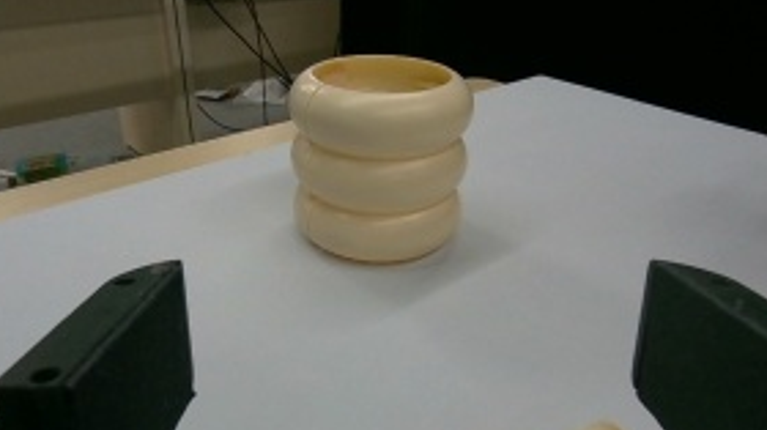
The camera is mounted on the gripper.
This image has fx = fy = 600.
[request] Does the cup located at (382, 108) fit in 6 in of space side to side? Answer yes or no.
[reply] yes
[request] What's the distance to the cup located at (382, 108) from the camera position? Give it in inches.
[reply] roughly 11.6 in
